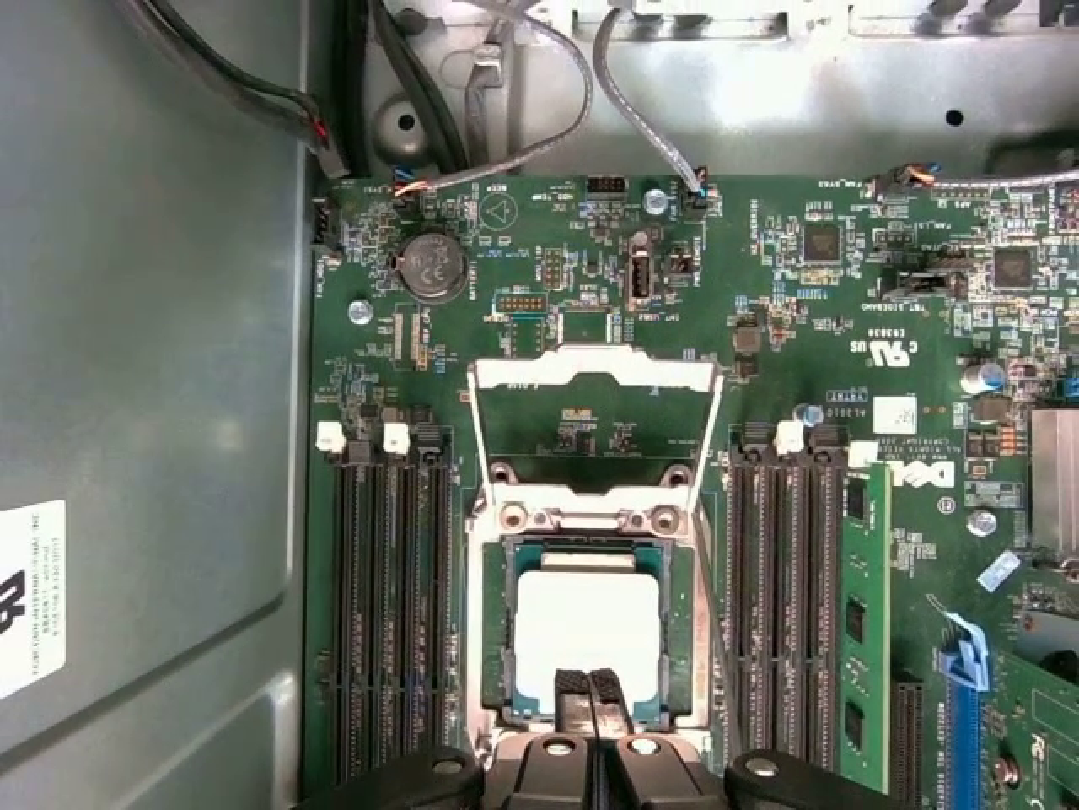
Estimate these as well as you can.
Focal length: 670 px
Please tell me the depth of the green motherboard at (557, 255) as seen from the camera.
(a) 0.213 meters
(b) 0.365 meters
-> (a) 0.213 meters
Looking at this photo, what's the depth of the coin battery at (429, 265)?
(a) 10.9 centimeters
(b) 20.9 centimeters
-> (b) 20.9 centimeters
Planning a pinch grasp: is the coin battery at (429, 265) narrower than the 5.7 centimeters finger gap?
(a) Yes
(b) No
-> (a) Yes
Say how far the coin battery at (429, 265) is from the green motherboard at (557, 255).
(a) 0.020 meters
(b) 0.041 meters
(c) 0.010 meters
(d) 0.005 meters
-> (b) 0.041 meters
